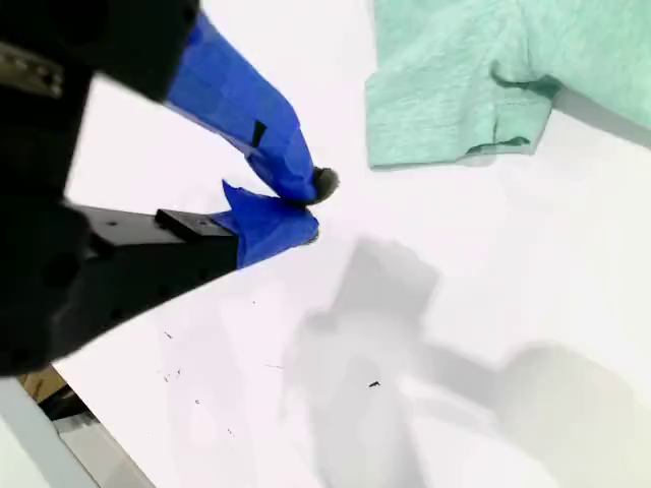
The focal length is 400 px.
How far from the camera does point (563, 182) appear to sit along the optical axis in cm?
12.6

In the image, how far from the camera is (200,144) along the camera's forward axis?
0.744ft

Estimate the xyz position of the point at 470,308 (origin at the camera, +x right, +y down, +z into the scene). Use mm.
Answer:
(51, 21, 144)

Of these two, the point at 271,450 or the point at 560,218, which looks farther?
the point at 271,450

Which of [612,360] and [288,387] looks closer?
[612,360]

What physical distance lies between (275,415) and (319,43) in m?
0.181

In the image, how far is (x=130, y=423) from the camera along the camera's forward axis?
11.00 inches

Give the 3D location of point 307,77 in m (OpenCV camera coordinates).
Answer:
(-0.010, -0.080, 0.187)

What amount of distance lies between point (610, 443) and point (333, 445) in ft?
0.352

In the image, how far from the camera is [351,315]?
17.4 centimetres

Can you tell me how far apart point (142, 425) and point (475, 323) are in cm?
24.0

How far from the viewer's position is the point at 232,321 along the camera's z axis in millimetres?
220

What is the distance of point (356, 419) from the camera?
0.173 meters

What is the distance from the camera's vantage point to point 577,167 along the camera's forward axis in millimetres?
124

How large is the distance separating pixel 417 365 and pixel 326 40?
0.147m

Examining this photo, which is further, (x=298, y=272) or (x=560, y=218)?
(x=298, y=272)

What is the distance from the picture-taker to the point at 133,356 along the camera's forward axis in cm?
27.6

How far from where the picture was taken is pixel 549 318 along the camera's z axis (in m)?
0.129

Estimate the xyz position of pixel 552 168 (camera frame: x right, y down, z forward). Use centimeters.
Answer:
(7.2, -2.6, 12.8)

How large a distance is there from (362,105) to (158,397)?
222mm

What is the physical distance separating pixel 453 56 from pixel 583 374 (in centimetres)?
11.5
